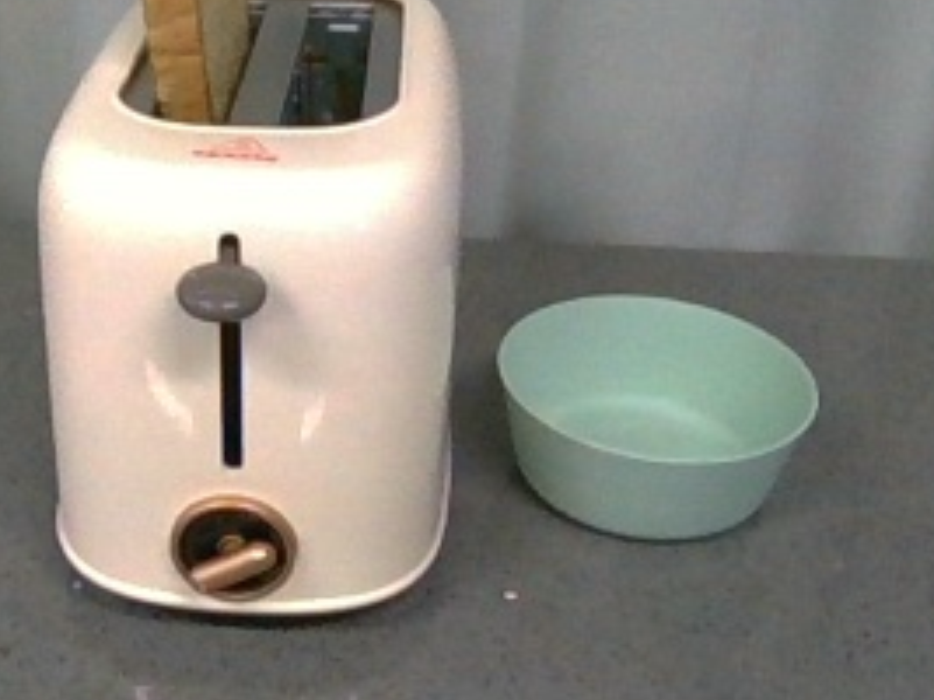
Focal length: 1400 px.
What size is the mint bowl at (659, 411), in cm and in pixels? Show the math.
Actual span ≈ 11.4 cm
Edge pixels: (508, 416), (813, 416)
Apparent span = 813 − 508 = 305 px
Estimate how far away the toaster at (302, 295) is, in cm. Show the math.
Actual span ≈ 12.1 cm
Edge pixels: (43, 295), (453, 295)
Apparent span = 453 − 43 = 410 px
Distance from the camera = focal length × actual span / apparent span = 1400 × 12.1 / 410 = 41.3 cm
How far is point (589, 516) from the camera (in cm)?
51.4
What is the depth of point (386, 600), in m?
0.487
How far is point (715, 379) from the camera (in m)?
0.573
